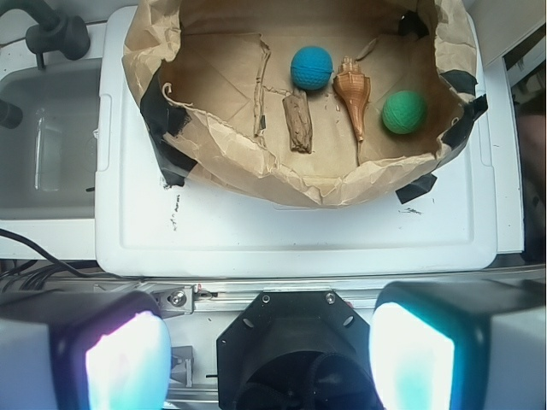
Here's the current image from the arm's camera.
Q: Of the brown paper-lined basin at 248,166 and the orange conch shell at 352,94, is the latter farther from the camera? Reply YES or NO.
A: YES
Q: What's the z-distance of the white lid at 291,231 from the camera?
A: The white lid at 291,231 lies at roughly 28.6 centimetres from the camera.
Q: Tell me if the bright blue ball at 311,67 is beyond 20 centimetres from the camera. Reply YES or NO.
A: YES
